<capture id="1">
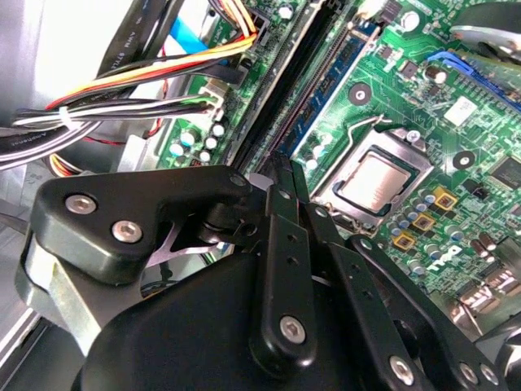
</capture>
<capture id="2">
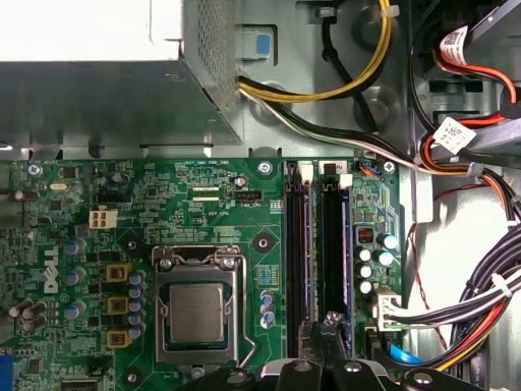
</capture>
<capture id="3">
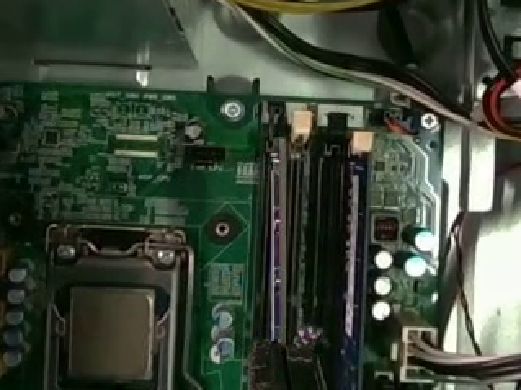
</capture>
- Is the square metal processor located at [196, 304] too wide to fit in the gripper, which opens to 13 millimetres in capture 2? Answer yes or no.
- yes
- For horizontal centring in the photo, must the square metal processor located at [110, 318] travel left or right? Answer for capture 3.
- right
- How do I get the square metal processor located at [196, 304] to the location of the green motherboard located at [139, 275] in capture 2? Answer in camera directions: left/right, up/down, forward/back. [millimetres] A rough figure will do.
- left by 31 millimetres; up by 16 millimetres; back by 2 millimetres
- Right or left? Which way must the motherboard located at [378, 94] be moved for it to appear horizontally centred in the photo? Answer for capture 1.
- left
